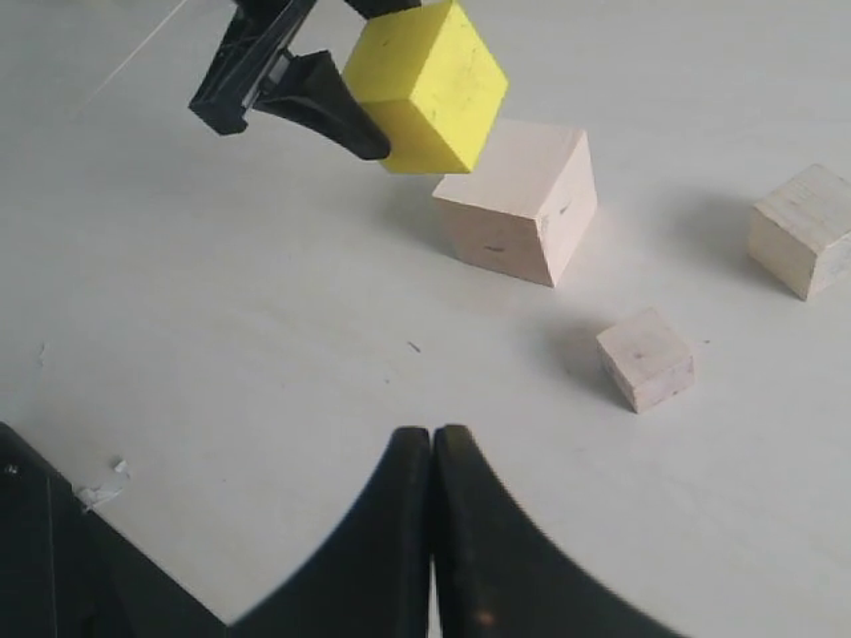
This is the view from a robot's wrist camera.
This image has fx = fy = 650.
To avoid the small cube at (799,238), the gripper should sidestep left.
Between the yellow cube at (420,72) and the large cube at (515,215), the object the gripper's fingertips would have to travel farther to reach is the large cube.
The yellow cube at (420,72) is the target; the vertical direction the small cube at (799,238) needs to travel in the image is up.
